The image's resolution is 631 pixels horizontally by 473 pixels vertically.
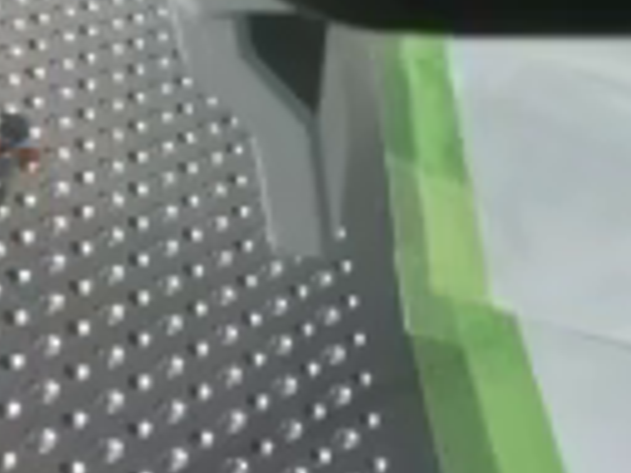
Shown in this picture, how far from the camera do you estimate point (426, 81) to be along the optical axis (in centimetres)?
71.7

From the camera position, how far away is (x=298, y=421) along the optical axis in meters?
0.506

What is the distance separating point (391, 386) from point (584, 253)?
161 millimetres

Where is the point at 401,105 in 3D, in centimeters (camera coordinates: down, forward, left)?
(-6.0, 69.0, -4.0)

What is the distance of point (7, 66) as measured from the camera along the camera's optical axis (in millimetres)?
600

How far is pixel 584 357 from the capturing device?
23.31 inches

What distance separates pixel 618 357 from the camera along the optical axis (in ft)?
1.977

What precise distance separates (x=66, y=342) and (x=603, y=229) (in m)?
0.287

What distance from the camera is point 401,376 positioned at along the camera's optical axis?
0.542 metres

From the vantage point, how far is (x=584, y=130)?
2.480 feet

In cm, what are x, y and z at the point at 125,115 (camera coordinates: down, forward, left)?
(-4.8, 60.3, 7.4)

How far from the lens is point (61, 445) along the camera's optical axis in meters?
0.463

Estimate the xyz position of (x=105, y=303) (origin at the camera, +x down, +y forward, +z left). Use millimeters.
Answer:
(22, 518, 70)

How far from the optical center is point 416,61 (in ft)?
2.387
